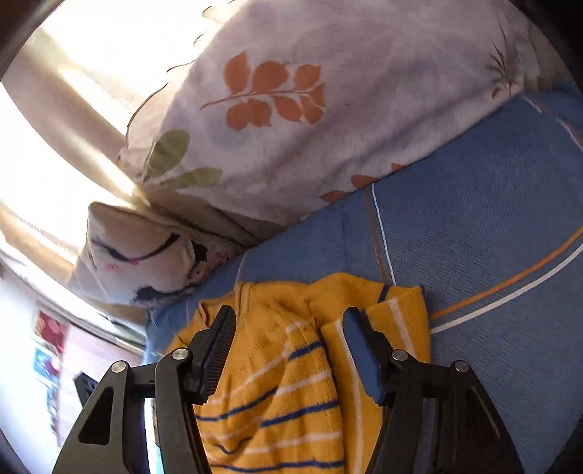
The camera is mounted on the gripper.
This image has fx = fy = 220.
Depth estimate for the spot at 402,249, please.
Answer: 15.8 cm.
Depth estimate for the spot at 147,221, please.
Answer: 25.1 cm.
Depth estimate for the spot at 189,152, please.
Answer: 16.9 cm.
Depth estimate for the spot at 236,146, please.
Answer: 16.5 cm.
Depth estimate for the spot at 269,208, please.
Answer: 25.6 cm.
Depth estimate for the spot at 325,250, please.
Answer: 22.3 cm.
